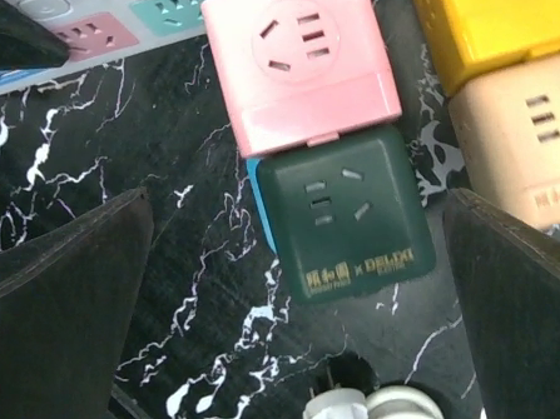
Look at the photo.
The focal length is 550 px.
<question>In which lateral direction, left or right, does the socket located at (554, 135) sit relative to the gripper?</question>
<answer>right</answer>
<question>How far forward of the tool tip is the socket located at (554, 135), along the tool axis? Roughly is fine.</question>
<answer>approx. 4 cm</answer>
